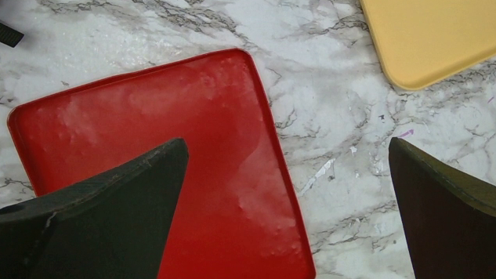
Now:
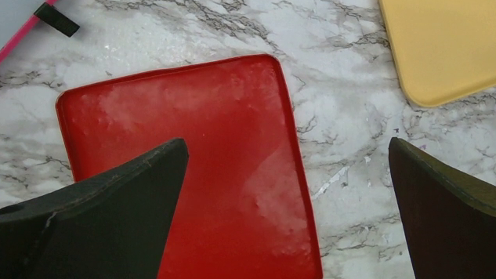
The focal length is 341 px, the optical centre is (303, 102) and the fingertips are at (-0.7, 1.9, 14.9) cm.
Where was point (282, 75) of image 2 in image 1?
[255, 69]
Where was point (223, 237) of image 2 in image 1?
[208, 243]
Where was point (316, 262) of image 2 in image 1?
[307, 260]
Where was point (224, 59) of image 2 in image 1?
[191, 57]
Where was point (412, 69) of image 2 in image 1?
[394, 51]
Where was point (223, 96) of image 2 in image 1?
[194, 96]
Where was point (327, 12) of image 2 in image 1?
out of view
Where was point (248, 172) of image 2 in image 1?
[229, 174]
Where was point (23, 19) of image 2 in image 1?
out of view
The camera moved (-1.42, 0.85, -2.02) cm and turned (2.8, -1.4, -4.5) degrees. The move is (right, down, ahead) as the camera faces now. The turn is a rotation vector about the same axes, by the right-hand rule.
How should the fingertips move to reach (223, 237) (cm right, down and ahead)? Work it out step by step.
In image 1: (208, 243)
Lens distortion: small
Corrected for the turn = (208, 243) rotated by (-2.8, 1.4, 4.5) degrees = (203, 254)
Shift in x = 203 - 223 = -20 px
Pixels from centre = 203 - 303 = -100 px
Depth = (focal length * move right - pixels from centre * move ahead) / shift = (341 * (-1.42) - (-100) * (-2.02)) / (-20) = (-484.22 - 202) / (-20) = -686.22 / (-20) = 34.3 cm
Right of the camera = (x - centre x) * depth / focal length = (223 - 303) * 34.3 / 341 = -8.0 cm
Down from the camera = (y - centre y) * depth / focal length = (237 - 102) * 34.3 / 341 = 13.6 cm
Offset = (right, down, depth) - fingertips = (-8.0, 13.6, 34.3) - (-0.7, 1.9, 14.9) = (-7.3, 11.7, 19.4) cm
Between the fingers? no
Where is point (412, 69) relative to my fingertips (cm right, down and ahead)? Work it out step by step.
In image 1: (394, 51)
Lens distortion: small
Corrected for the turn = (394, 51) rotated by (-2.8, 1.4, 4.5) degrees = (406, 75)
Shift in x = 406 - 412 = -6 px, too small to triangulate
Depth ≈ 37.8 cm
Right of the camera = (x - centre x) * depth / focal length = (412 - 303) * 37.8 / 341 = 12.1 cm
Down from the camera = (y - centre y) * depth / focal length = (69 - 102) * 37.8 / 341 = -3.7 cm
Offset = (right, down, depth) - fingertips = (12.1, -3.7, 37.8) - (-0.7, 1.9, 14.9) = (12.8, -5.6, 22.9) cm
Between the fingers? no
